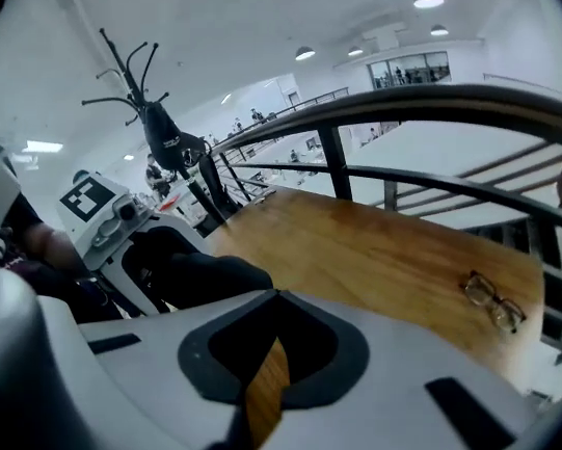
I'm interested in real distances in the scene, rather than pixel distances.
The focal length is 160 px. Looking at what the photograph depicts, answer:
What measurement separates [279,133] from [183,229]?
23.89 inches

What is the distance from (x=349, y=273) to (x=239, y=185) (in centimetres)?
163.8

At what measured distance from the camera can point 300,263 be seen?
1.263ft

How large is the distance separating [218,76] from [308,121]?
4.56 m

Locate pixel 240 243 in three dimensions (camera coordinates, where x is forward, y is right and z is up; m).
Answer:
(0.556, -0.147, -0.069)

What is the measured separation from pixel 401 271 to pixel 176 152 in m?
0.81

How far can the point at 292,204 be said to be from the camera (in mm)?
593

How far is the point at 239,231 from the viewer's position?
62.2cm

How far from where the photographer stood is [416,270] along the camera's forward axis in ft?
0.81

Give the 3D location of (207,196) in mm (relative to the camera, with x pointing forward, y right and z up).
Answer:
(705, -359, 134)

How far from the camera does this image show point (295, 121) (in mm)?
489

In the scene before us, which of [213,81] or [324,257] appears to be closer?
[324,257]

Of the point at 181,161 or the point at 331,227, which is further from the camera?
the point at 181,161

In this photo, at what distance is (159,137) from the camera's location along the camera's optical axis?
44.0cm

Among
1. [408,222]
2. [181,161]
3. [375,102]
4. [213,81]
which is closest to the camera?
[375,102]

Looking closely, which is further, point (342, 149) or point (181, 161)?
point (181, 161)

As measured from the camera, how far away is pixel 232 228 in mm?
671

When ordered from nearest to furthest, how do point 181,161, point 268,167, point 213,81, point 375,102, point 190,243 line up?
point 190,243 < point 375,102 < point 181,161 < point 268,167 < point 213,81

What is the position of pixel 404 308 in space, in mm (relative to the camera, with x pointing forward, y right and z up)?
(217, 217, -150)

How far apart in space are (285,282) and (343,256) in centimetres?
15.0

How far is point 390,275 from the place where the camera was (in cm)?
26.9

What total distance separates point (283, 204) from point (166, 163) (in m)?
0.51

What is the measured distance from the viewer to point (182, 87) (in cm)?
252.1
